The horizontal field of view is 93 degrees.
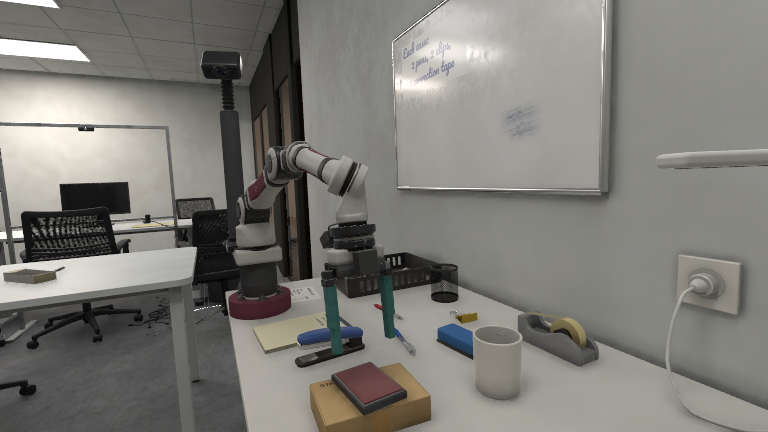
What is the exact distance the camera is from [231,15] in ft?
11.524

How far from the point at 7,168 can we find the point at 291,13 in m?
4.713

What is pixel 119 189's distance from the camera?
143.86 inches

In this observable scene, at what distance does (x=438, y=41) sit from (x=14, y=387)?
9.396 ft

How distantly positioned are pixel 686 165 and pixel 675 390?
41.9cm

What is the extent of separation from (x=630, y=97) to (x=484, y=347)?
54.9 cm

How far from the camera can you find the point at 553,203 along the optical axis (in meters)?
0.879

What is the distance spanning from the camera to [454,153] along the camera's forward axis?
119.0 centimetres

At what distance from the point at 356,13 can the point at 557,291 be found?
1642mm

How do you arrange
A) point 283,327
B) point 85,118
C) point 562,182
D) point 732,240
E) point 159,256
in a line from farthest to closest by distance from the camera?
point 85,118 → point 159,256 → point 283,327 → point 562,182 → point 732,240

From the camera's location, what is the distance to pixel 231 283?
132.81 inches

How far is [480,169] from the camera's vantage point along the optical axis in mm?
1083

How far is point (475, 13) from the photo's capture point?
105.2 cm

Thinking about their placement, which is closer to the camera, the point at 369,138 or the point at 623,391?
the point at 623,391

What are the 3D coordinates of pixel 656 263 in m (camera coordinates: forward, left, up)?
(0.684, -0.508, -0.089)

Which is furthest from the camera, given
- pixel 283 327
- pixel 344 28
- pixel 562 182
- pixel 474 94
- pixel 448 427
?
pixel 344 28

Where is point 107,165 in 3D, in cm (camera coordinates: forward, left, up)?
(533.6, 402.0, 73.4)

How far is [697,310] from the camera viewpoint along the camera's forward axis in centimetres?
63.1

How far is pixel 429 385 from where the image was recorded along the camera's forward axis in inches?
25.27

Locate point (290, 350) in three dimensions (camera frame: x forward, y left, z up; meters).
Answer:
(0.794, 0.202, -0.291)

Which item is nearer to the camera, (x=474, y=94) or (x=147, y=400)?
(x=474, y=94)

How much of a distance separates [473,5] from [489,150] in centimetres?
42.2
